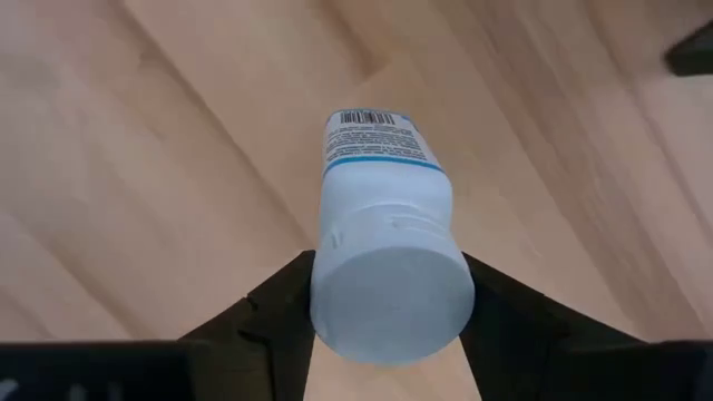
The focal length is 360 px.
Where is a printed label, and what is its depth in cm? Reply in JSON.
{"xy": [370, 135], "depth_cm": 11.6}
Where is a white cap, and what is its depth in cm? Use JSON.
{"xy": [392, 283], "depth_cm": 7.7}
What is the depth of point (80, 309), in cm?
23.6
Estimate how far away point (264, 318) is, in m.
0.065
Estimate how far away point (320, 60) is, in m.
0.174
